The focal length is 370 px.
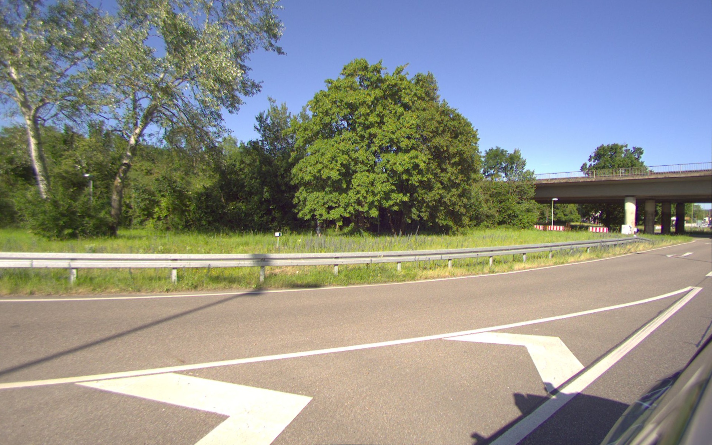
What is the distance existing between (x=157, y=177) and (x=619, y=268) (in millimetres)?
29809

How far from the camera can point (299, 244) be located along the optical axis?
15.9 m

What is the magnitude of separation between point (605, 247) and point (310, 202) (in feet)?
49.2

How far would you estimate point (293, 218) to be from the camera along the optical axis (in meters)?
32.1

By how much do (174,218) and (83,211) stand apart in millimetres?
13305

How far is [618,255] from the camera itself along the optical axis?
16.8 metres

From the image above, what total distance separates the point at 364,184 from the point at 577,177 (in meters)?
39.6

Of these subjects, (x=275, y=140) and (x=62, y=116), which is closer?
(x=62, y=116)

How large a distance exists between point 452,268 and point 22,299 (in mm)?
10209

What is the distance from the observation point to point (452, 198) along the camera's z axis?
23.6 metres

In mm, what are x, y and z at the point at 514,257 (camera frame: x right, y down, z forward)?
(6765, 1552, 15291)

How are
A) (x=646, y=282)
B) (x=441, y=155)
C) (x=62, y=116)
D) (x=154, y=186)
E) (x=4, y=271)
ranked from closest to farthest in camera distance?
(x=4, y=271), (x=646, y=282), (x=62, y=116), (x=441, y=155), (x=154, y=186)

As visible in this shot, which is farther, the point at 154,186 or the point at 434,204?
the point at 154,186

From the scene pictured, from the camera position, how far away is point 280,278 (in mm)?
8998

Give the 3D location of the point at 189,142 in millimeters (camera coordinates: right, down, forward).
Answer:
(-10169, -4566, 23138)

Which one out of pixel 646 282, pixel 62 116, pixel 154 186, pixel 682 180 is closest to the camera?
pixel 646 282

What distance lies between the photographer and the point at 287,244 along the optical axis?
14383 mm

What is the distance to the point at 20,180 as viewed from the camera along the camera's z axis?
34792 mm

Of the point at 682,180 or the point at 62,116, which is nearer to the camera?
the point at 62,116

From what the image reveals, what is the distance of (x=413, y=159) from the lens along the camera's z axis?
20541 mm

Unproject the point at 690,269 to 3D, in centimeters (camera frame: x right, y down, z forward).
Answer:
(1098, 161, 1192)

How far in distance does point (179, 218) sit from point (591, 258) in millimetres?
28079

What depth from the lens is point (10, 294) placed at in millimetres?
7118
